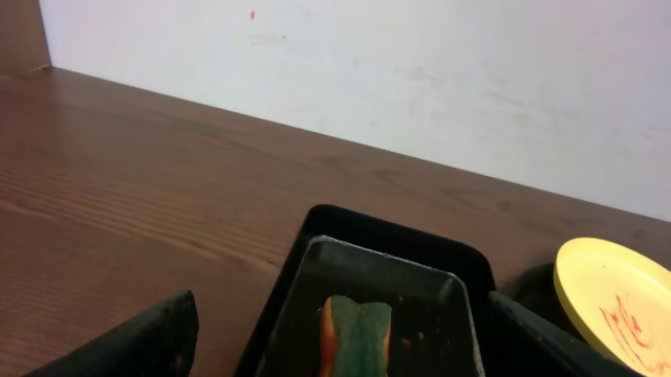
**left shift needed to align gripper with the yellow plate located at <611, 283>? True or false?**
False.

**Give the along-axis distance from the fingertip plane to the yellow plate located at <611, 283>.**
22.3 cm.

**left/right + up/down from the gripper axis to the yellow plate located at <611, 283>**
30.7 cm right; 18.9 cm down.

